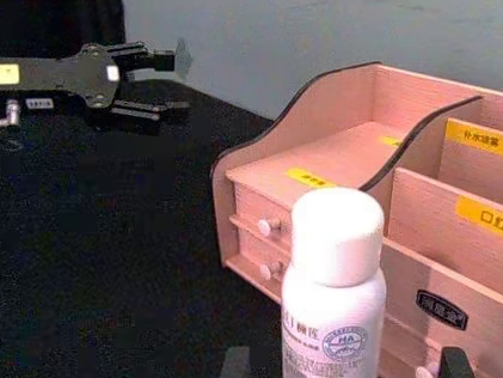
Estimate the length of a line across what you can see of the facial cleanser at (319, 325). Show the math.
Real size ≈ 4.2 cm
Edges: (281, 325), (382, 325)
Apparent size = 382 − 281 = 101 px
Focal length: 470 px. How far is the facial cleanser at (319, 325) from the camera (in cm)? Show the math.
Depth = focal length × real size ÷ apparent size = 470 × 4.2 ÷ 101 = 19.5 cm
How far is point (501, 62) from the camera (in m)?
0.433
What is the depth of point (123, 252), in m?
0.398
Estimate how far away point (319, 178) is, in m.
0.341
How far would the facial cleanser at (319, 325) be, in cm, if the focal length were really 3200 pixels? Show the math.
Depth = focal length × real size ÷ apparent size = 3200 × 4.2 ÷ 101 = 133.1 cm
